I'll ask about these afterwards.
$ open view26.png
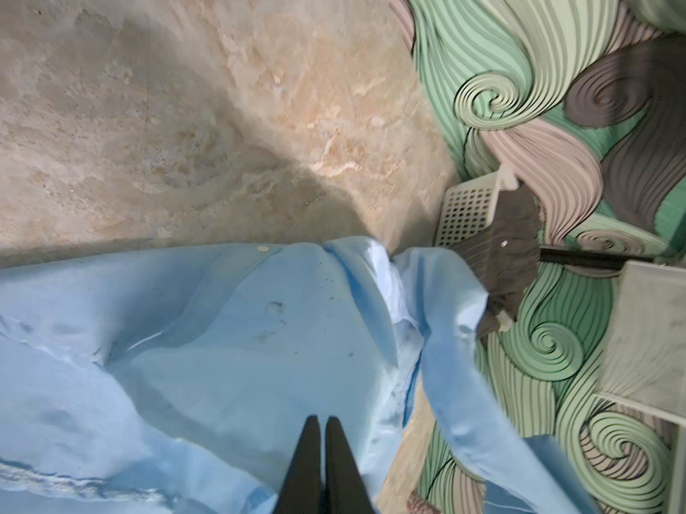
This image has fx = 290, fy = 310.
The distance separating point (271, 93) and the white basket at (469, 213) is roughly 40.2 centimetres.
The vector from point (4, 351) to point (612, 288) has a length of 101.1 centimetres.
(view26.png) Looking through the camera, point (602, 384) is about 59.9 centimetres away.
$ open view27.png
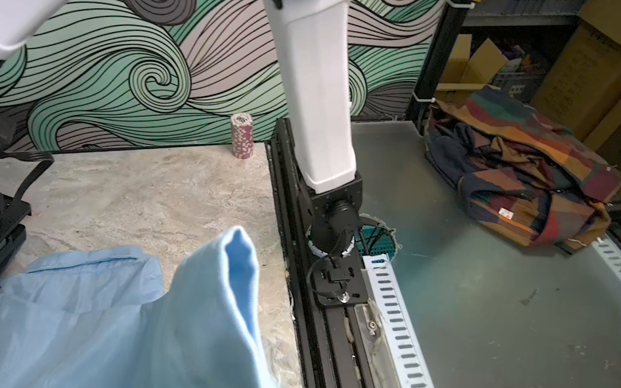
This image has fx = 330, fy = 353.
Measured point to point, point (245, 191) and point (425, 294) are 31.9 centimetres apart.
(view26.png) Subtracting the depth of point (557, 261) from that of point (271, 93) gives -52.9 centimetres.
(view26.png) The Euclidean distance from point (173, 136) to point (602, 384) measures 81.1 centimetres.
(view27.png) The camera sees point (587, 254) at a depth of 56.4 centimetres.
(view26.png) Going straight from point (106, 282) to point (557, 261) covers 94.6 centimetres.
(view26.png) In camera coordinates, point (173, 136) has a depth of 20.9 centimetres.
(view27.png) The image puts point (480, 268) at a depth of 51.7 centimetres.
